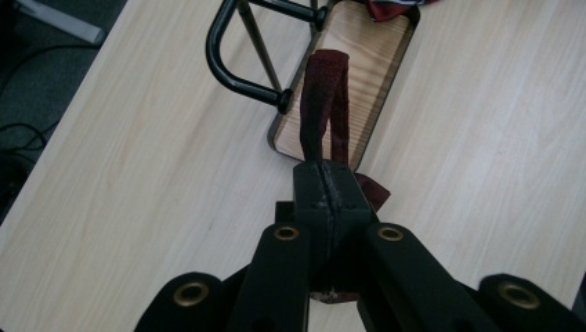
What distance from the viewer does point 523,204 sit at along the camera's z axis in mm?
290

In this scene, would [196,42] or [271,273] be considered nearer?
[271,273]

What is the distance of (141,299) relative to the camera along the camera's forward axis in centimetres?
33.3

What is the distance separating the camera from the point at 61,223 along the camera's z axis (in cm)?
36.8

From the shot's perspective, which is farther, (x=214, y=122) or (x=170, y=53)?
(x=170, y=53)

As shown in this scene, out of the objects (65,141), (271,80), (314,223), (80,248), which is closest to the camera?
(314,223)

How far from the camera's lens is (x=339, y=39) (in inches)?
13.32

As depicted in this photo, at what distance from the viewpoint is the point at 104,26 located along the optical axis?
125.5 cm

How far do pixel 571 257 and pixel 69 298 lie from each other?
0.530m

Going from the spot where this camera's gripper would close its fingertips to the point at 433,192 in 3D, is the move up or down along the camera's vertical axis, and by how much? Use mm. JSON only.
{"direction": "down", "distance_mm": 21}

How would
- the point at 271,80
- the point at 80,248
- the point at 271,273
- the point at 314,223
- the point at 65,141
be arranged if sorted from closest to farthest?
the point at 271,273, the point at 314,223, the point at 271,80, the point at 80,248, the point at 65,141

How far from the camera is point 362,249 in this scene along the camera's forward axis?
7.6cm

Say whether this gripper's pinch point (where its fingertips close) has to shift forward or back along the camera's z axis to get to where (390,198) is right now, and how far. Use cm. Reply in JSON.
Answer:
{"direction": "forward", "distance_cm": 19.8}

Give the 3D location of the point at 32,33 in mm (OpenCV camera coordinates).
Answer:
(-1147, -582, 1316)

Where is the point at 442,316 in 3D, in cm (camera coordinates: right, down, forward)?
(2.5, 2.5, 4.9)

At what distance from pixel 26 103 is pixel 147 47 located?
1.280 m

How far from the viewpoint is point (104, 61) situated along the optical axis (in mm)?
400

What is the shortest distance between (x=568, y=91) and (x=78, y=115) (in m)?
0.570

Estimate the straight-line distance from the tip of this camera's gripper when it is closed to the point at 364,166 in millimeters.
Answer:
218

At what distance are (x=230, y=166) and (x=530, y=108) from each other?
32.3cm

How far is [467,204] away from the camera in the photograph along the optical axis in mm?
298

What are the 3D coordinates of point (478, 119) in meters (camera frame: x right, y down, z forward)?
(0.196, -0.048, 0.311)

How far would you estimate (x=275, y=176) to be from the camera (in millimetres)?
333

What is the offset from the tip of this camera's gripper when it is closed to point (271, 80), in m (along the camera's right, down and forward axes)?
(-0.029, -0.085, 0.164)

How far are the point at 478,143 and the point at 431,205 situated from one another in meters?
0.081

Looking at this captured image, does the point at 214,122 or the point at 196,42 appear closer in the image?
the point at 214,122

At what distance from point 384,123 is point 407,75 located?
6.1 cm
